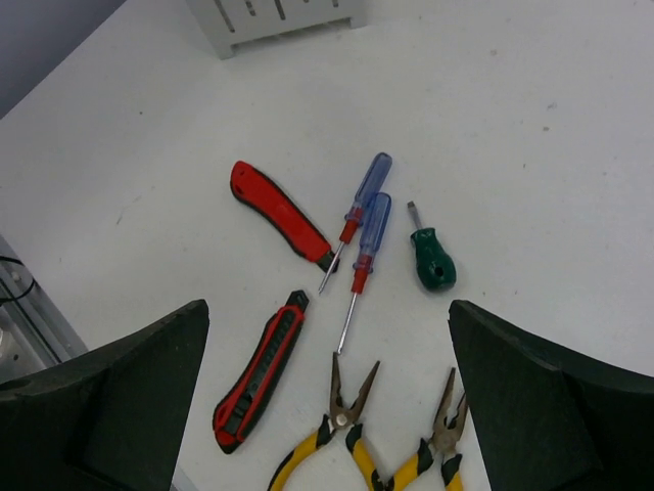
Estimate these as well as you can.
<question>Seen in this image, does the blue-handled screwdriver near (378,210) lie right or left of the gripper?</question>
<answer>right</answer>
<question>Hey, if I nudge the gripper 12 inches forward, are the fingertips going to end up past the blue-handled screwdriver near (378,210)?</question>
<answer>yep</answer>
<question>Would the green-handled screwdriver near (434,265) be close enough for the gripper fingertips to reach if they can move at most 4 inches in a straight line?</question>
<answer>nope</answer>
